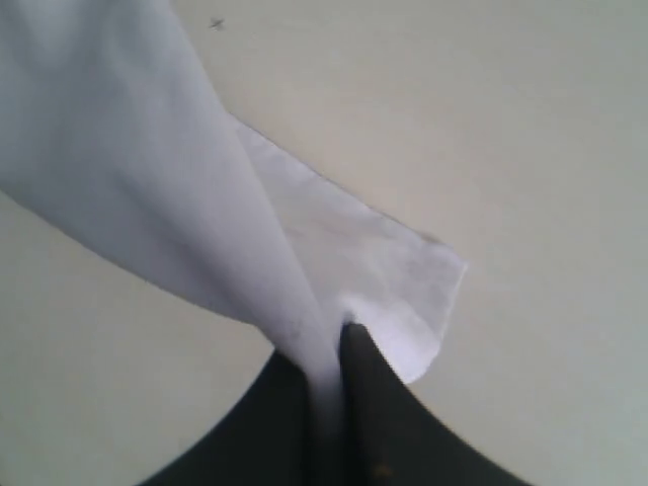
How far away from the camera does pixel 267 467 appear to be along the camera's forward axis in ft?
0.209

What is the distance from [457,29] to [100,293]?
267 millimetres

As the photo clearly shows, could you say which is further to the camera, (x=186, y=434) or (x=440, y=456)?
(x=186, y=434)

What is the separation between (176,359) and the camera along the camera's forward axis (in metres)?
0.311

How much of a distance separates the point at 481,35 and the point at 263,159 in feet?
0.458

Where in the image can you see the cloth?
(253, 243)

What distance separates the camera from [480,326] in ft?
0.906

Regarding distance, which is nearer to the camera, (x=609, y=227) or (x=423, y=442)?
(x=423, y=442)

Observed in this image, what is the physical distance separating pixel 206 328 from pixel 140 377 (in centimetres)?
5.4

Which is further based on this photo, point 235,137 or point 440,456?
point 235,137

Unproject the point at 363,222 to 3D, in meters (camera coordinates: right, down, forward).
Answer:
(0.024, -0.002, 0.288)

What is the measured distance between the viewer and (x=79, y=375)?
32.5 centimetres

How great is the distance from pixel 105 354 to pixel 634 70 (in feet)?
1.140

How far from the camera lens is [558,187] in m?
0.269

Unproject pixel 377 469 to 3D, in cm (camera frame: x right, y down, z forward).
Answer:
(0.7, 3.1, 6.3)

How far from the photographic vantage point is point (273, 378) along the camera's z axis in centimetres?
9.0

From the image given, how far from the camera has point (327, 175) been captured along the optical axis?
0.960ft

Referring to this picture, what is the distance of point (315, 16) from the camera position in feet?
0.958
